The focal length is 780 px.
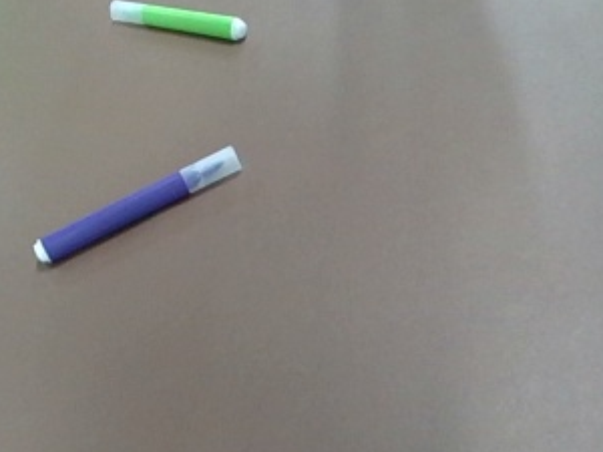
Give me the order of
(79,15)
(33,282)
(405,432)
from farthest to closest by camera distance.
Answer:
(79,15)
(33,282)
(405,432)

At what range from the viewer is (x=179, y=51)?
1.923 ft

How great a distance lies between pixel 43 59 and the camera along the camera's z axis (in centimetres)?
62.6

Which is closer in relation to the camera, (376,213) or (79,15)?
(376,213)

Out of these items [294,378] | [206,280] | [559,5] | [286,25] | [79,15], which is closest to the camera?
[294,378]

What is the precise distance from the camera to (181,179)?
463 mm

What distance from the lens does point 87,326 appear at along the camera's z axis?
1.352ft

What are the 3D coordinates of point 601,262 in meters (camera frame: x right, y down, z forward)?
(0.141, 0.018, 0.371)

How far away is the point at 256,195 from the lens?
0.456 meters

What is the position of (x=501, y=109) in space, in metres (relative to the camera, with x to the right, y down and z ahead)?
(0.115, -0.066, 0.462)

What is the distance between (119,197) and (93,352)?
0.388 feet

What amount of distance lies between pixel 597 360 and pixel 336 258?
0.138 metres

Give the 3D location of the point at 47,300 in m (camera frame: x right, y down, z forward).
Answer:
(-0.144, 0.042, 0.433)

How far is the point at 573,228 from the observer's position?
38.8 centimetres

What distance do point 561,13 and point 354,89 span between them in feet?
0.461

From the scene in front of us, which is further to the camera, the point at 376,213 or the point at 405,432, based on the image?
the point at 376,213

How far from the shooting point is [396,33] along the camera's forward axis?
54.0 centimetres

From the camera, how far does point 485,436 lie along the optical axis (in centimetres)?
32.0

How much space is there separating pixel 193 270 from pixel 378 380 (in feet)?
0.421

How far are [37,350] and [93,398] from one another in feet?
0.174

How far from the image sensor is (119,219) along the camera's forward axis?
45.5 centimetres

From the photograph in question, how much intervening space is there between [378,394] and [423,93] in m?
0.215
